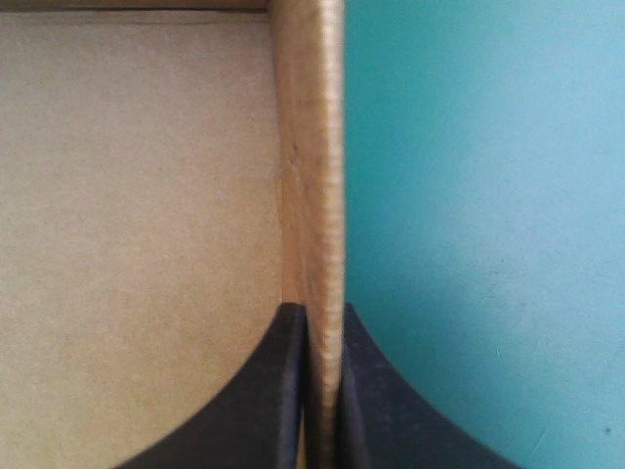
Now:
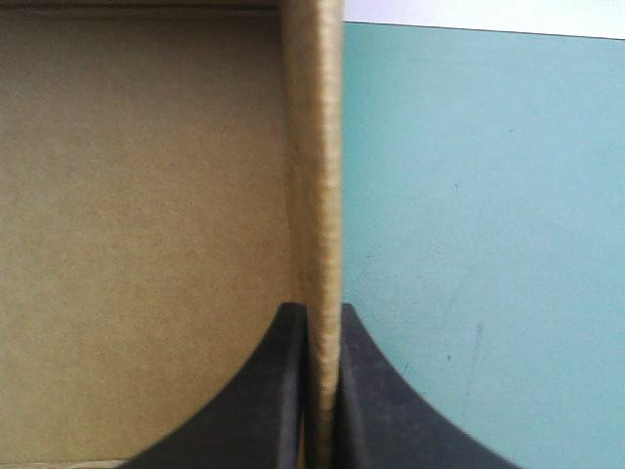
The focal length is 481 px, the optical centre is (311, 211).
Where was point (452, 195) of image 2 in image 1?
[623, 189]
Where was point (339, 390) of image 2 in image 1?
on the gripper
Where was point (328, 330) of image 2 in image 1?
moved
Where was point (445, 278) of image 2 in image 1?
[603, 315]
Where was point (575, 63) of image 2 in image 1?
out of view
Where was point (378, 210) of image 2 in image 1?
[505, 206]
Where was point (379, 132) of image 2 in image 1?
[513, 91]
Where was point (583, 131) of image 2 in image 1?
out of view
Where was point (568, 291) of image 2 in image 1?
out of view
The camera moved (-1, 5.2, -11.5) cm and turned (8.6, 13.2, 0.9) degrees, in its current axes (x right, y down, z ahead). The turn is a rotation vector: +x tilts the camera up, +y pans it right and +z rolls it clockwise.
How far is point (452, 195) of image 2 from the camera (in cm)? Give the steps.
Same point in image 1: (623, 189)
Lens distortion: small
With the camera's turn undone = (623, 189) rotated by (-8.6, -13.2, -0.9) degrees = (485, 257)
Shift in y = 257 - 195 = 62 px
Pixels from centre = 257 - 211 = 46 px
Depth = (focal length × move down - pixels from centre × move ahead) / shift = (481 × 5.2 - 46 × (-11.5)) / 62 = (2501.2 - (-529)) / 62 = 3030.2 / 62 = 48.9 cm
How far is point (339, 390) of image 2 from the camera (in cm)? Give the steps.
Same point in image 1: it moves with the camera, so can't triangulate
Depth ≈ 8.6 cm
